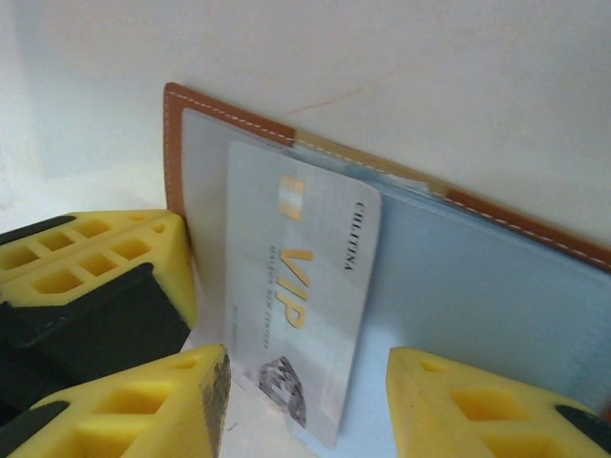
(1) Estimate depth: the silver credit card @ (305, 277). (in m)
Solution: 0.118 metres
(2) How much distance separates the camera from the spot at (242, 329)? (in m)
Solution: 0.148 metres
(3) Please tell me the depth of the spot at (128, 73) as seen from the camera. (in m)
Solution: 0.149 metres
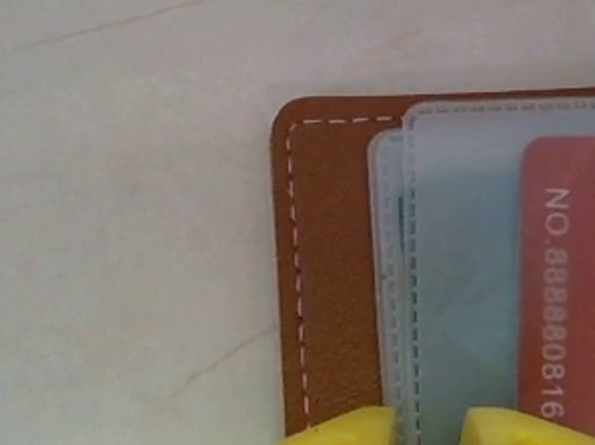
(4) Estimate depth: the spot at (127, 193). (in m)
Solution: 0.107 metres
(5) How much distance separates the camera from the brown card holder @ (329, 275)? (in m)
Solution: 0.100 metres
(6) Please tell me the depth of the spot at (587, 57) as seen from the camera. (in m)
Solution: 0.103 metres
